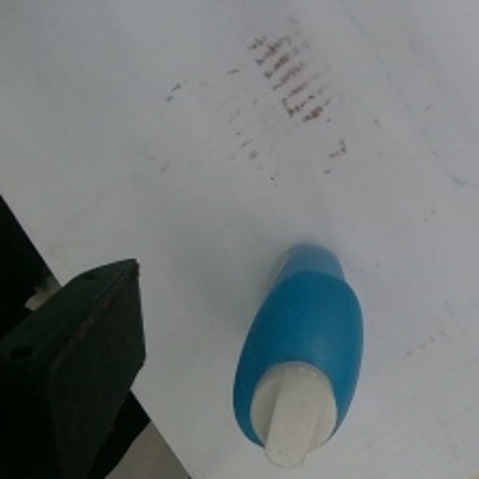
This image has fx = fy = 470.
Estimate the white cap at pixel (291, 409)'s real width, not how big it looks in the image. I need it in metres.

0.032 m

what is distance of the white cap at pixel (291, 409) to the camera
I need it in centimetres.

16.8 cm

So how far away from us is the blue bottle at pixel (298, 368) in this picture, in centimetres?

17.8 cm

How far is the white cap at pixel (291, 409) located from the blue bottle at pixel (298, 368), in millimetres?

16 mm

